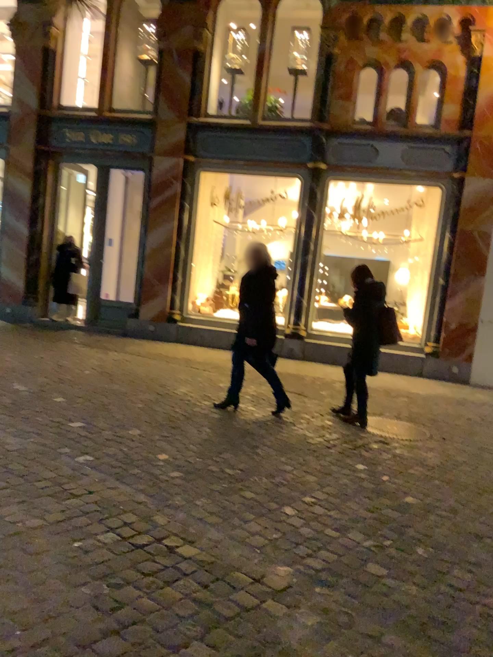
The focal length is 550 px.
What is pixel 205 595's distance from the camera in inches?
85.0

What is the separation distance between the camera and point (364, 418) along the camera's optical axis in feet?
16.3

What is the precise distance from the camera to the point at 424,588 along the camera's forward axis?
239cm

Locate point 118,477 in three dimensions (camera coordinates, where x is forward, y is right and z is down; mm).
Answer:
(3225, -753, 923)

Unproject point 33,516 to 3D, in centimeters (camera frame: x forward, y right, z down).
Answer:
(263, -102, 94)

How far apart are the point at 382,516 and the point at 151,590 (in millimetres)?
1457

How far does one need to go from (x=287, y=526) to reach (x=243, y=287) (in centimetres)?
242

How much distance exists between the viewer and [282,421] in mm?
4738

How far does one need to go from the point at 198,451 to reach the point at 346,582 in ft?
5.44

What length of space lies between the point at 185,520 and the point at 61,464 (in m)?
0.99

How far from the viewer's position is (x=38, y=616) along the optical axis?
1915 mm

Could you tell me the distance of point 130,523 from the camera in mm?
2670

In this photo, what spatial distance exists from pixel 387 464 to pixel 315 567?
1.59m

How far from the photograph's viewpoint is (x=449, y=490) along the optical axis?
3537mm

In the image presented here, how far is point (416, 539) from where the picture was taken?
283cm

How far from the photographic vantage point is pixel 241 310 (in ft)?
15.8

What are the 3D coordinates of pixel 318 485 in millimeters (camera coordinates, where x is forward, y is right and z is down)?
(3412, 456, 1025)
